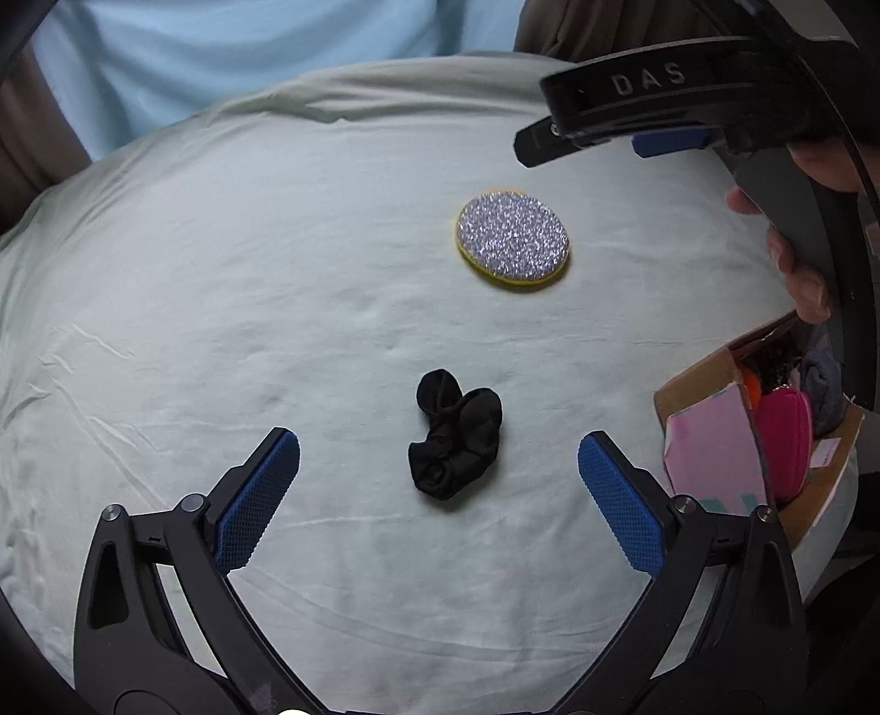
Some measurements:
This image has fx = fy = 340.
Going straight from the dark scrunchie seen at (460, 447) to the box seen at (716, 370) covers 18.9 centimeters.
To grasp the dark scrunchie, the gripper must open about 4.6 centimeters.
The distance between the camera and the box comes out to 17.6 centimeters.
